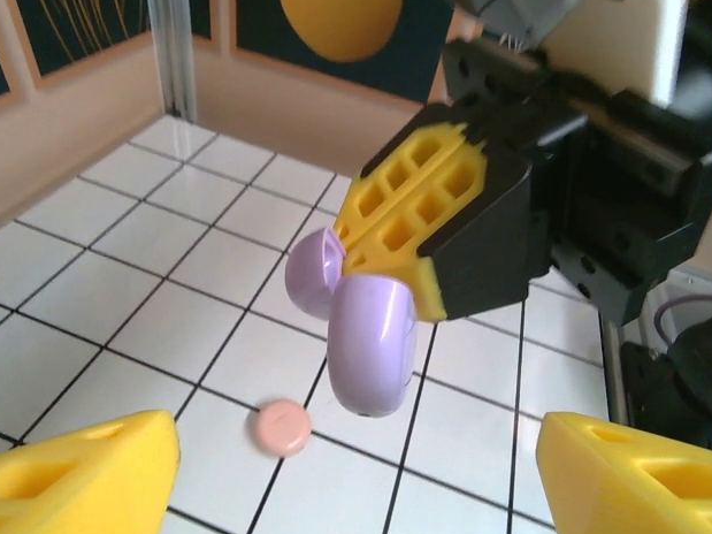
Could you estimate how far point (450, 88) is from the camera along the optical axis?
0.18 metres

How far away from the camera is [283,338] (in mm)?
473

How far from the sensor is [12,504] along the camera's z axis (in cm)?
5.8

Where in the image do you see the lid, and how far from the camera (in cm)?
[314, 275], 12.5 cm

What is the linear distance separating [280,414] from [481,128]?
0.33m

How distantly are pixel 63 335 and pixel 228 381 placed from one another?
0.17 metres

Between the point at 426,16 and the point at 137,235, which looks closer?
the point at 137,235

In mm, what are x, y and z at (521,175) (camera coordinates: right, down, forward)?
(45, -25, 124)

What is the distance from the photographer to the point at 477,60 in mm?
156

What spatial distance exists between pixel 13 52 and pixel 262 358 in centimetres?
43.1

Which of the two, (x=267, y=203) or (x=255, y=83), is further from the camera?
(x=255, y=83)

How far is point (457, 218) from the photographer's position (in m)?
0.13

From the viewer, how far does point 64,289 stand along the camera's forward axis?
0.47 metres

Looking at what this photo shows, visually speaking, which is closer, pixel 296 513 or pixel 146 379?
pixel 296 513

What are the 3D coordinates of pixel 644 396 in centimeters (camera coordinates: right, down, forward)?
(30.4, 13.6, 47.7)

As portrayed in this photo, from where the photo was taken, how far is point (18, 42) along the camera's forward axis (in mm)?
491

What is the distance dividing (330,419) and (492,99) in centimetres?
34.1

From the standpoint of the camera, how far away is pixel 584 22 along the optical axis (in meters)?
0.13
